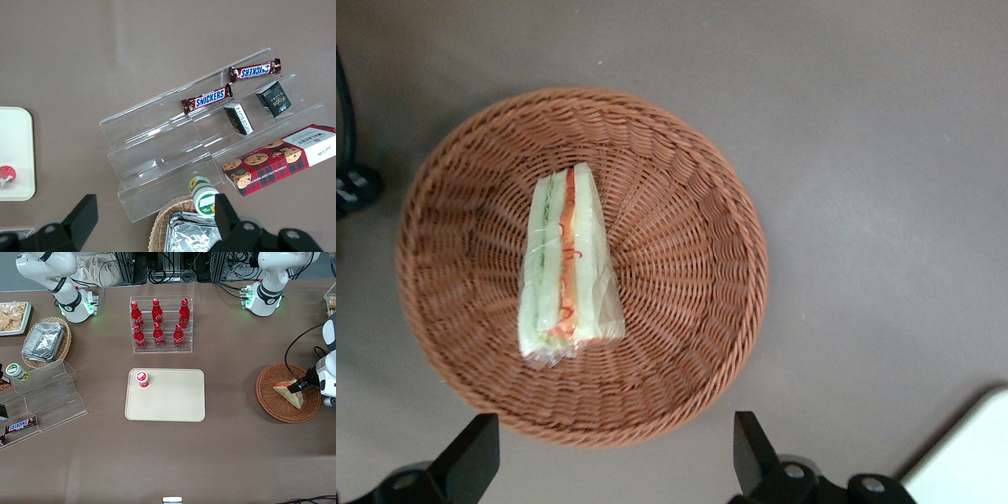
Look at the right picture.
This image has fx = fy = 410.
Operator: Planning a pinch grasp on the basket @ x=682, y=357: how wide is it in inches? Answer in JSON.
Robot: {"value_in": 11.3}
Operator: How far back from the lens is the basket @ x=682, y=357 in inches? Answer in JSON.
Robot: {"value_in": 14.6}
